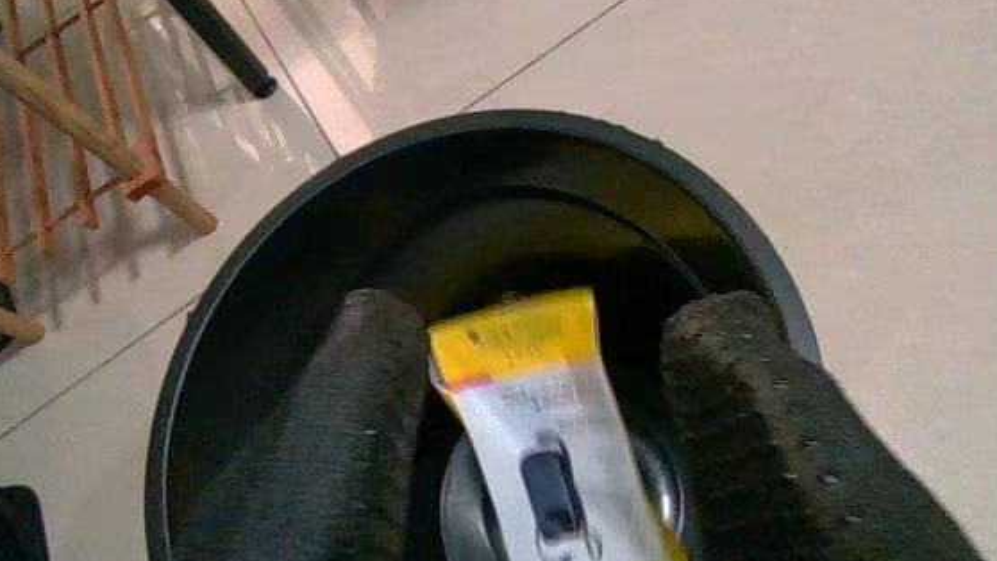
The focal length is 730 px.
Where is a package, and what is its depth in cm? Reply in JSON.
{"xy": [592, 552], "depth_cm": 40.6}
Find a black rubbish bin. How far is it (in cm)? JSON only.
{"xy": [469, 211], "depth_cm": 34.8}
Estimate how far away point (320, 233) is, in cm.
32.6
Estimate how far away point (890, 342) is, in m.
0.455
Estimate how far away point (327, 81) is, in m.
0.722
